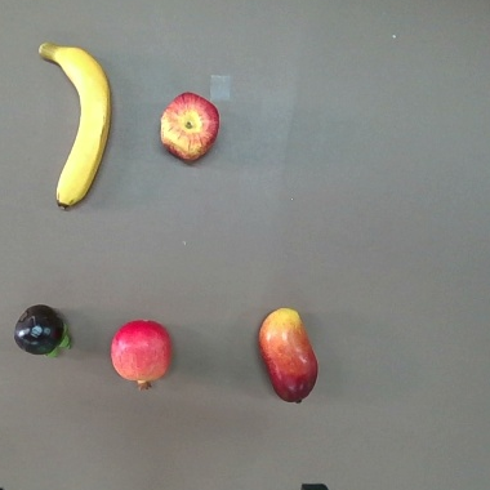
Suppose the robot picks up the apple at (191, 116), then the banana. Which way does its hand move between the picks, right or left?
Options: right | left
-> left
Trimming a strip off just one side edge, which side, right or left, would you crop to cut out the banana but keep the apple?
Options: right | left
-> left
